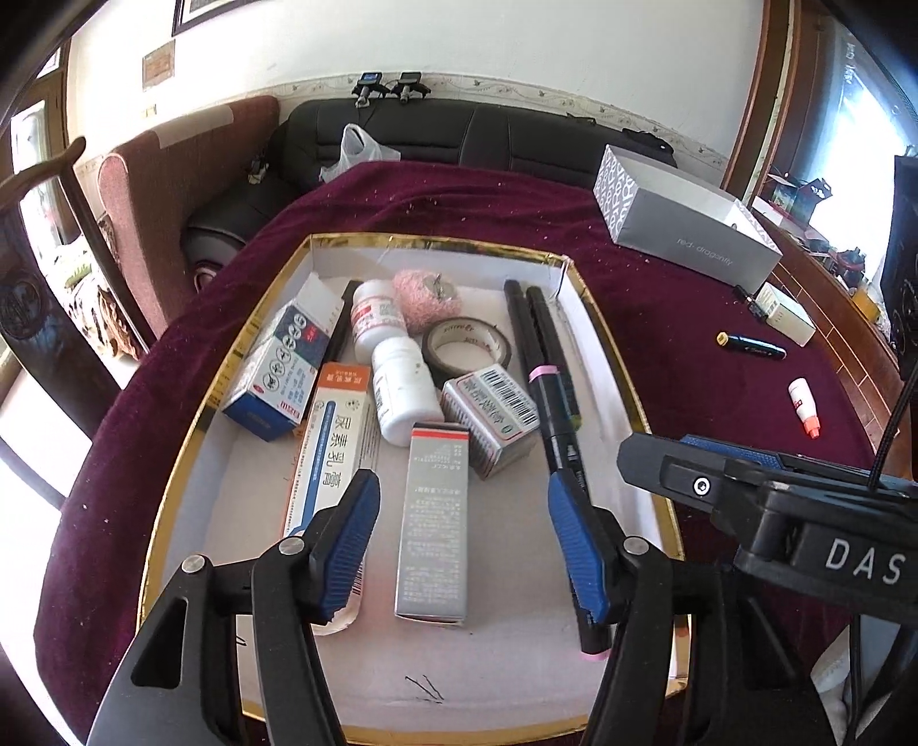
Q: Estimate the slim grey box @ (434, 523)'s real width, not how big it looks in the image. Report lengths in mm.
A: 26 millimeters
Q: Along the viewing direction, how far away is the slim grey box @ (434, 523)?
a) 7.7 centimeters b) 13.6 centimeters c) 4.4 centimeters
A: b)
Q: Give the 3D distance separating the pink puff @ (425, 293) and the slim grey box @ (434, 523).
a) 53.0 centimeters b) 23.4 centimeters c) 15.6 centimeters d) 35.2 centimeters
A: c)
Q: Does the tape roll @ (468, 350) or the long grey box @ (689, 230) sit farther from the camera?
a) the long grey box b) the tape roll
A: a)
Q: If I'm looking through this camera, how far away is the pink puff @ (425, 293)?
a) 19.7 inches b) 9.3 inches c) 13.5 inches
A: b)
